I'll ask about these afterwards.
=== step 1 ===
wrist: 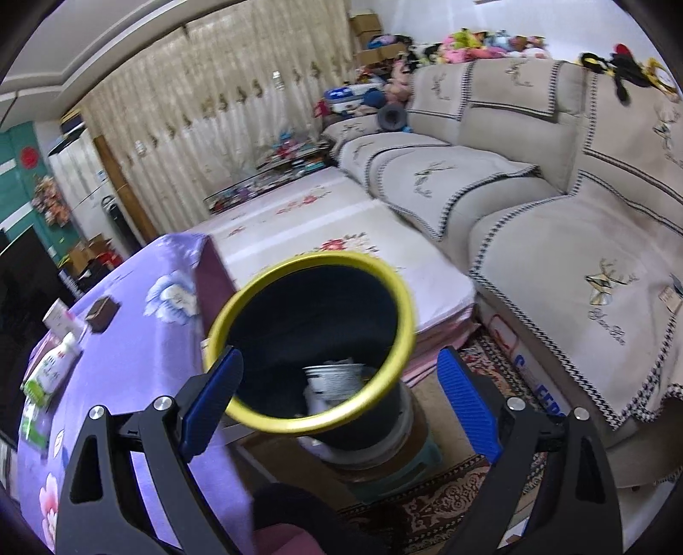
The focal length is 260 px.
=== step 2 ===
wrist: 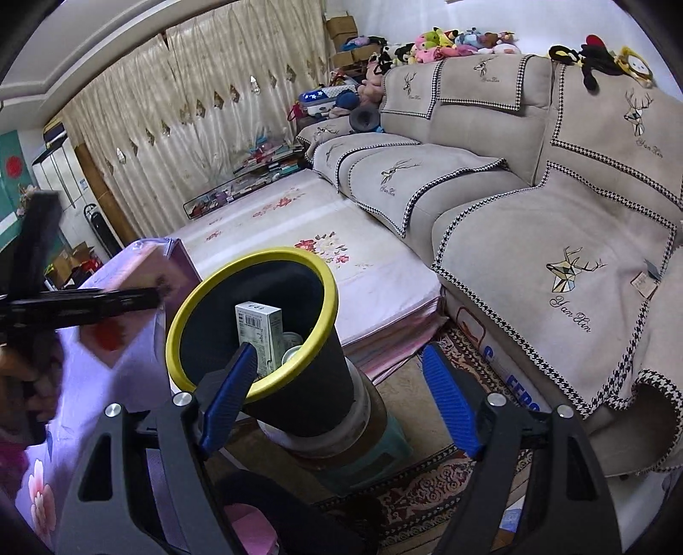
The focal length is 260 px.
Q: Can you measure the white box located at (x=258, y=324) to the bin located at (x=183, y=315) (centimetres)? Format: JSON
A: {"value_cm": 11.0}
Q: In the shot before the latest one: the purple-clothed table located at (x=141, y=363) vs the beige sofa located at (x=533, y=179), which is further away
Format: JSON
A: {"value": "beige sofa"}
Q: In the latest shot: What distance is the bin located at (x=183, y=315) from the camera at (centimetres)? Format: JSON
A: {"value_cm": 31.8}
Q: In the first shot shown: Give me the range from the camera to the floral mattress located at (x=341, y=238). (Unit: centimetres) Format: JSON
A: {"value_cm": 128.4}
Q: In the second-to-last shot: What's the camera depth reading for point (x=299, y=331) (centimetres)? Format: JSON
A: {"value_cm": 38.5}
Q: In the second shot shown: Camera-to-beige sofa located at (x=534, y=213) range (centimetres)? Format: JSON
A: {"value_cm": 56.7}
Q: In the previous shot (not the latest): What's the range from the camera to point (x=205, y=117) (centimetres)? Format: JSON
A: {"value_cm": 204.9}
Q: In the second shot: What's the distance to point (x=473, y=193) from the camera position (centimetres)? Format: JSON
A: {"value_cm": 77.0}
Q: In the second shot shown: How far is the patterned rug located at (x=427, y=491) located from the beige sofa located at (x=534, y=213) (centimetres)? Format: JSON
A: {"value_cm": 84.5}
